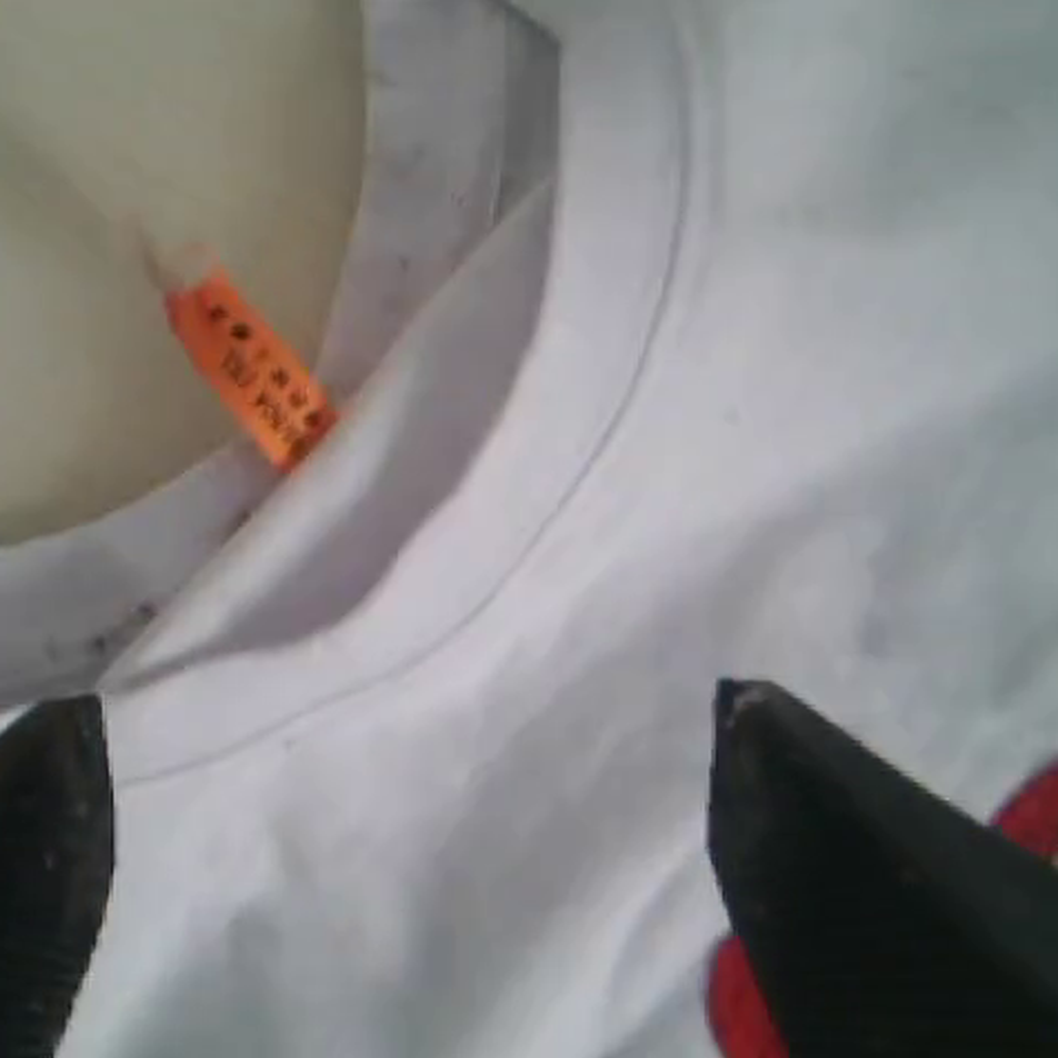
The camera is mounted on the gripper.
Tap the orange tag at (250, 374) on its side farthest from the collar. Does it scoot right or left as the camera sees it?
[a] left
[b] right
[b] right
Is the list [the collar, the orange tag at (250, 374)] already sorted by image x from largest to smallest, with x growing rightward?
[a] yes
[b] no
[a] yes
